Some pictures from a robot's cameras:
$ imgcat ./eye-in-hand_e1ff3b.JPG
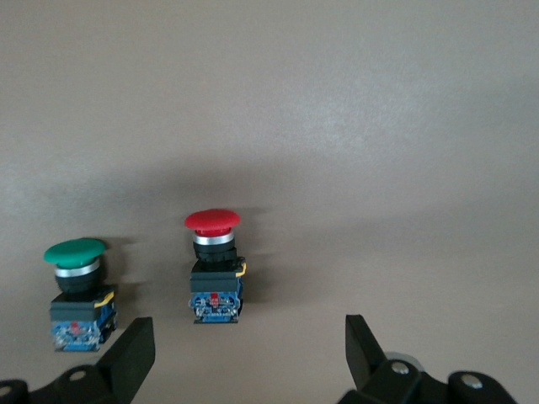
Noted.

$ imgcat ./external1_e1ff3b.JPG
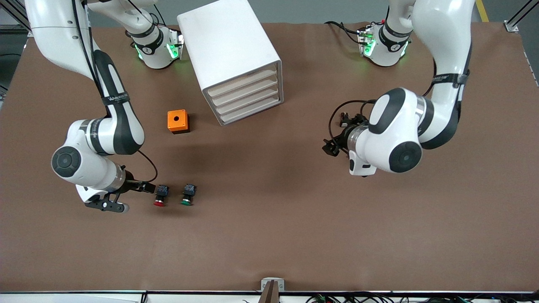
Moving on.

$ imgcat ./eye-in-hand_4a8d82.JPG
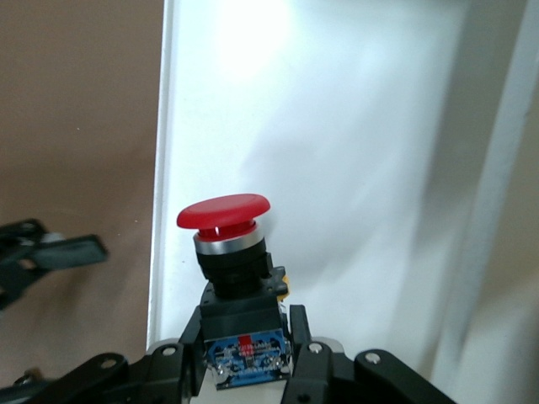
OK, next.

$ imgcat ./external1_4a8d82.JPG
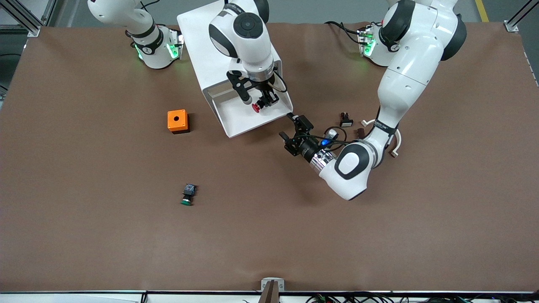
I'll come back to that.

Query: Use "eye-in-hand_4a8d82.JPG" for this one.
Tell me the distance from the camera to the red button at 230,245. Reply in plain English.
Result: That's 12.8 centimetres.
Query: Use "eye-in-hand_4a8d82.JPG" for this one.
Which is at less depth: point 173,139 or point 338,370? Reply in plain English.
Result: The nearer one is point 338,370.
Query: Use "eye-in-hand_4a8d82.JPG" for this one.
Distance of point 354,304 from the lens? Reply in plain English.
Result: Maybe 21.7 centimetres.
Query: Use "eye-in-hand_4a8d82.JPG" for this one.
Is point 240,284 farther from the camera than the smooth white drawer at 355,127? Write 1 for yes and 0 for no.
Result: 0
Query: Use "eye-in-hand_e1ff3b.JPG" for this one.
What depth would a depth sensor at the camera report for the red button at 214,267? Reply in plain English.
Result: Close to 23.2 centimetres.
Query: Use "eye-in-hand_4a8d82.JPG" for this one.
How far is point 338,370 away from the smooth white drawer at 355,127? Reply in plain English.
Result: About 13.1 centimetres.
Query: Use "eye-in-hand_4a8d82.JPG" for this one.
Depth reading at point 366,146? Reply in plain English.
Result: That's 19.2 centimetres.
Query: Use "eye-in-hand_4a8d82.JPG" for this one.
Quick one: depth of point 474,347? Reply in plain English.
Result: The camera is 20.7 centimetres from point 474,347.
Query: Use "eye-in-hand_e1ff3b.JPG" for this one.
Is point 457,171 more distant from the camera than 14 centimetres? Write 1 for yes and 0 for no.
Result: 1
